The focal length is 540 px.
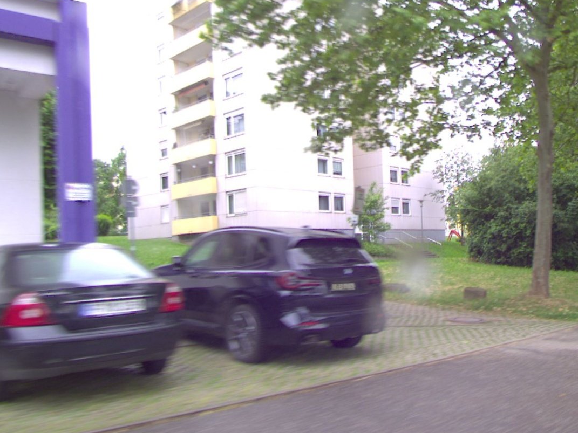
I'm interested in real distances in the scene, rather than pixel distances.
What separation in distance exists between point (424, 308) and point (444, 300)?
0.91 metres

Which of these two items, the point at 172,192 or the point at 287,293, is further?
the point at 172,192

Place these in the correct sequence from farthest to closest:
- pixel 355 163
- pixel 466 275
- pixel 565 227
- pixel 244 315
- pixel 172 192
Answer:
pixel 355 163, pixel 172 192, pixel 565 227, pixel 466 275, pixel 244 315

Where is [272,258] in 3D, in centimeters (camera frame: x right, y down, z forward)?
(-19, 49, 653)

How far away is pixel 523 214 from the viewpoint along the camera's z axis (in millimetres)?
23534

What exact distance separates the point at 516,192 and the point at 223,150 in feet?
67.6

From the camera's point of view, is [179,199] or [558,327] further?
[179,199]

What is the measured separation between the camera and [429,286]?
14.5 metres

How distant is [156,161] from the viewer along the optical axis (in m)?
46.8

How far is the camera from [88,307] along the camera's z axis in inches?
193

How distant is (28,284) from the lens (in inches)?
190

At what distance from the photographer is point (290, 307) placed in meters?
6.11

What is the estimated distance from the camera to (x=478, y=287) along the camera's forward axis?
14241 millimetres

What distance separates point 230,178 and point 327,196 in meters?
7.63

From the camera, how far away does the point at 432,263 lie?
76.2ft

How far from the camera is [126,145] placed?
50897 mm

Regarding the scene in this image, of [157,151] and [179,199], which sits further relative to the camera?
[157,151]

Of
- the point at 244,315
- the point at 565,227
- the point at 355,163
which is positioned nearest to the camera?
the point at 244,315

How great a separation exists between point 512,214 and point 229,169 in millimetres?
20267

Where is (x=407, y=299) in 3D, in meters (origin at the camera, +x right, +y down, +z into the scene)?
(2.93, 1.96, 12.98)

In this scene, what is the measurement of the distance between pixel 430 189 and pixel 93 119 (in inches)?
1661

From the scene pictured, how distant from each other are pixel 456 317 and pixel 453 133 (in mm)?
6484

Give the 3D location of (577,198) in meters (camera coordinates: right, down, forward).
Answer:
(12.54, -0.78, 22.29)
